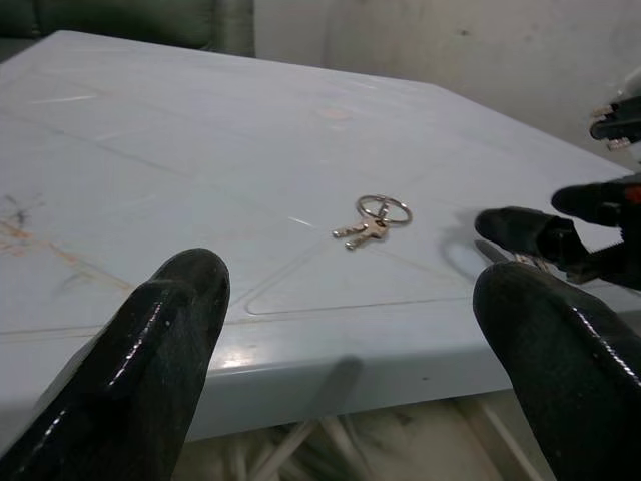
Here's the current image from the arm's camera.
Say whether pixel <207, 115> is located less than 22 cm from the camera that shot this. no
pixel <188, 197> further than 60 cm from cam no
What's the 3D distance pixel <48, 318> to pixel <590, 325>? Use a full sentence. In the real scene, pixel <48, 318> and pixel <590, 325> are separated by 19.2 cm, point to point.
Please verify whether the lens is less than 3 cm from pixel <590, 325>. no
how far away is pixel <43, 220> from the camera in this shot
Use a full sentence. Relative to the camera, pixel <43, 220> sits at a depth of 22.5 cm.
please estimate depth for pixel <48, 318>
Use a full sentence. The depth of pixel <48, 318> is 16.9 cm.
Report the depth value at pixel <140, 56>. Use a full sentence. Measured from the camera, pixel <140, 56> is 63.1 cm away.
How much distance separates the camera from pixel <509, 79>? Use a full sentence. Relative to the camera, pixel <509, 79> sits at a depth of 88.2 cm.
